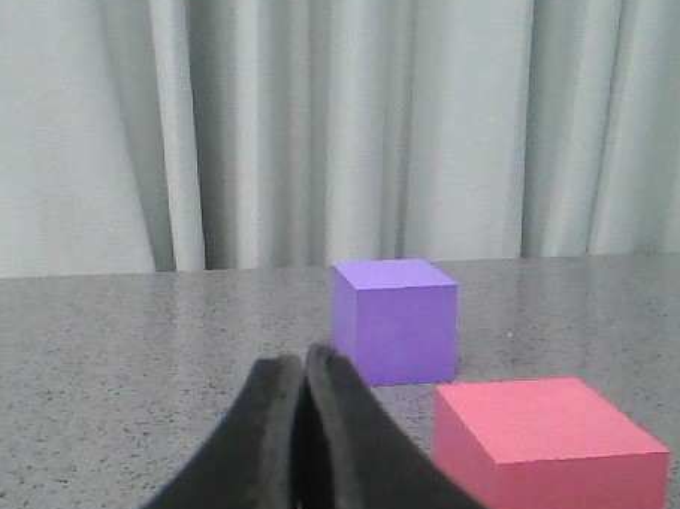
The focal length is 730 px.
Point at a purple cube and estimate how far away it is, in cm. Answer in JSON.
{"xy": [396, 305], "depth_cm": 41.6}
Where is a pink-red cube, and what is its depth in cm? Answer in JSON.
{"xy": [543, 451], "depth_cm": 24.0}
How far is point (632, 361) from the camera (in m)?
0.462
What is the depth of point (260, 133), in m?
0.665
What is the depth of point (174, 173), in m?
0.656
